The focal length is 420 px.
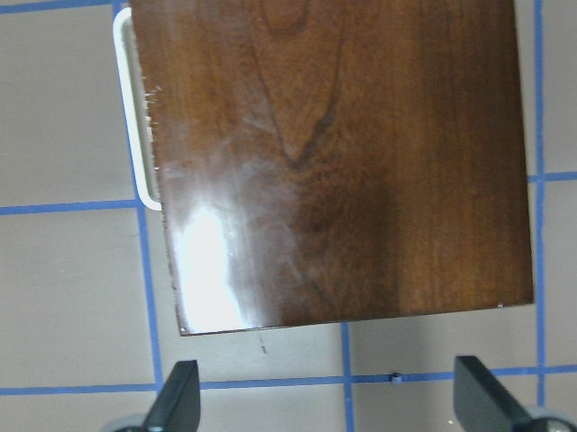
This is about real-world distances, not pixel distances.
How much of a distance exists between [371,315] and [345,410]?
0.30 m

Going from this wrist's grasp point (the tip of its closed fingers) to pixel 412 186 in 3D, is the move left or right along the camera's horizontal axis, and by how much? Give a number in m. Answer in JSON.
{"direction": "right", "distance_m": 0.071}

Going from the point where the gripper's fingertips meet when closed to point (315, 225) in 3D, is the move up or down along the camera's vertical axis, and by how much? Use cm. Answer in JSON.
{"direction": "up", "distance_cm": 5.2}

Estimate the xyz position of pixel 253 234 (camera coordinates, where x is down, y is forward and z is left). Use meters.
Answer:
(0.012, 0.297, 0.026)

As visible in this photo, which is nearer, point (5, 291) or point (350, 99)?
point (350, 99)

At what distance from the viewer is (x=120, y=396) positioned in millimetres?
547

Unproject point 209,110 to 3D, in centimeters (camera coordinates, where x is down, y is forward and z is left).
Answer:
(-7.4, 28.9, 5.6)

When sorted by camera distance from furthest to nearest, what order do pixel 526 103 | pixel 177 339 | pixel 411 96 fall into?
1. pixel 177 339
2. pixel 526 103
3. pixel 411 96

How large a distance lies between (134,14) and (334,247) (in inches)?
8.32

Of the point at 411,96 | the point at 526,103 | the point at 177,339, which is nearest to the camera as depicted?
the point at 411,96

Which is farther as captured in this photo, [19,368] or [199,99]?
[19,368]

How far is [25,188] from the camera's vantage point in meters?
0.52

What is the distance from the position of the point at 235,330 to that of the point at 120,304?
0.29 metres

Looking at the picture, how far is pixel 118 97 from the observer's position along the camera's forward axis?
19.87 inches

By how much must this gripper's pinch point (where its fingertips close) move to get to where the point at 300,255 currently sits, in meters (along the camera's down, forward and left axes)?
(-0.031, 0.136, 0.005)

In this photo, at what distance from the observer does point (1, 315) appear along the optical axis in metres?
0.54

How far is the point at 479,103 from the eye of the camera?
0.916 feet

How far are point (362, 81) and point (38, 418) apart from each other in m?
0.60

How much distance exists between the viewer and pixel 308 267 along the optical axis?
0.30 meters

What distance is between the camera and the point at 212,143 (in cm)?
29.2

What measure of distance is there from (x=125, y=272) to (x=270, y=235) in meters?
0.31

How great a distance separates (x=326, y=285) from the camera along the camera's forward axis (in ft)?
0.98

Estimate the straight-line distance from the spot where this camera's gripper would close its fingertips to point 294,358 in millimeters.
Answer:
389

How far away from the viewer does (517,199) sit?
0.28 meters

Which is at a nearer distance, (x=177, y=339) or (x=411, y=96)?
(x=411, y=96)

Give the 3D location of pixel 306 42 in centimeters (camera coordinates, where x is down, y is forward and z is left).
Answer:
(-11.8, 28.2, -1.1)

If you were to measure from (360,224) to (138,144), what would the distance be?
0.656 feet
